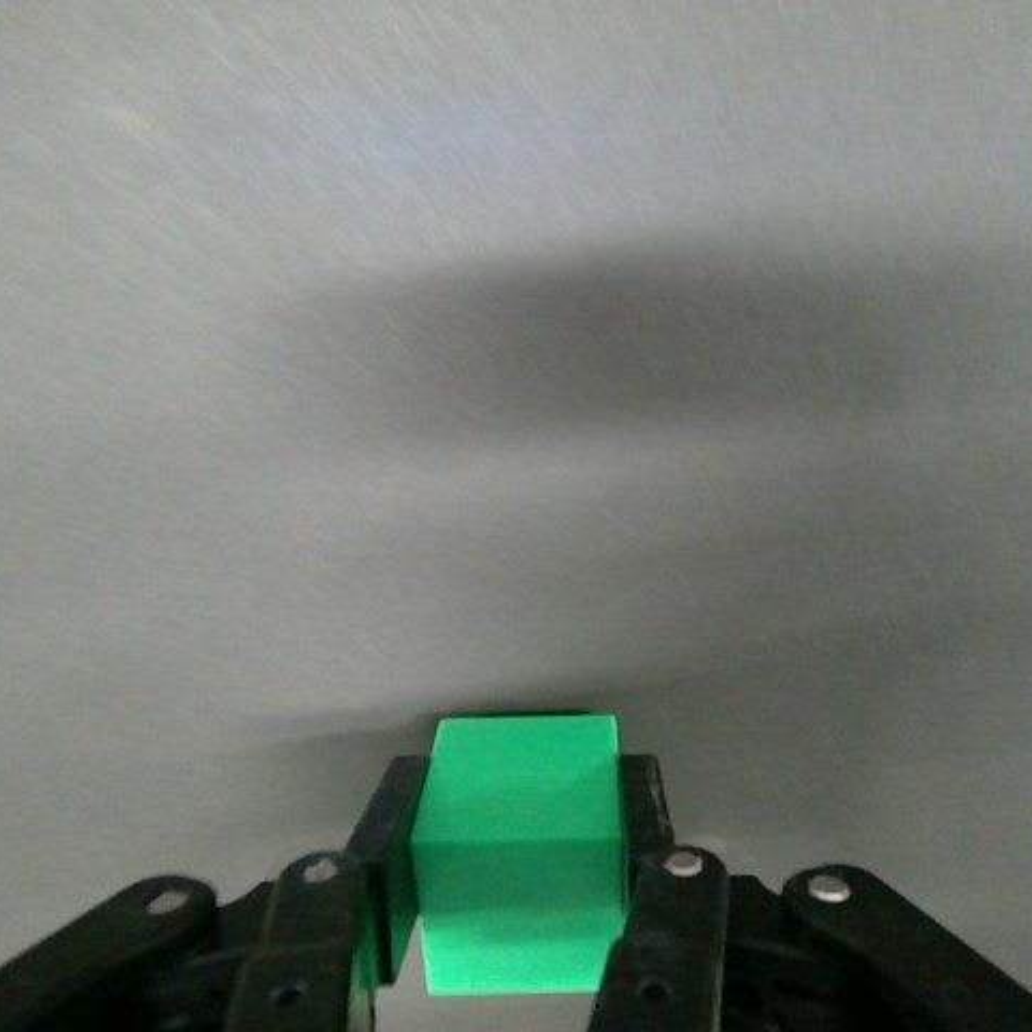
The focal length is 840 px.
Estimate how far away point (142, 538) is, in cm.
15.3
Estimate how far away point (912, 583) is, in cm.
15.8
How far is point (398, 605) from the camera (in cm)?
15.8
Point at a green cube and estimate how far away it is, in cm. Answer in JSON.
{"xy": [519, 854], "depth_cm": 13.6}
